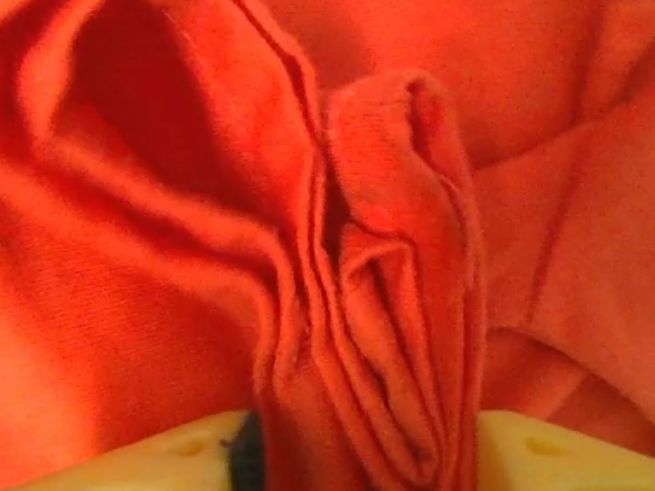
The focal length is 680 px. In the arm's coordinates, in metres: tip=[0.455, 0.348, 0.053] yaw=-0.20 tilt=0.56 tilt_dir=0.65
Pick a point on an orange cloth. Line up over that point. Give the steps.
Orange cloth: pixel (389, 286)
Going straight down, the gripper lands at: (338, 417)
Offset right in the image: about 0.008 m
Offset up in the image: about 0.020 m
Image right, in the arm's axes = (cos(yaw), sin(yaw)) = (cos(-0.20), sin(-0.20)) = (0.980, -0.199)
Image up, in the arm's axes = (-sin(yaw), cos(yaw)) = (0.199, 0.980)
Move = offset right * image right + offset up * image up = 0.008 * (0.980, -0.199) + 0.020 * (0.199, 0.980) = (0.012, 0.018) m
Target = tip + move = (0.455, 0.348) + (0.012, 0.018) = (0.467, 0.366) m
Distance to move = sqrt(0.012^2 + 0.018^2) = 0.022 m
Lined up already (within 0.02 m)? 0.022 >= 0.02, so no
